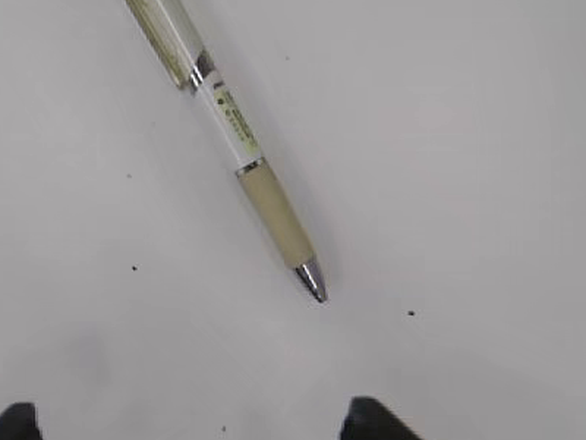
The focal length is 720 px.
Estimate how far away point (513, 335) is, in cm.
26.0
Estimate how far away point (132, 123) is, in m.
0.25
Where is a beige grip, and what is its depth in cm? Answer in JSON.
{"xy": [260, 184], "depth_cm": 24.4}
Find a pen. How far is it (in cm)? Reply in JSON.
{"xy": [153, 0], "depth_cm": 23.7}
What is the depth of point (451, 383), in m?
0.26
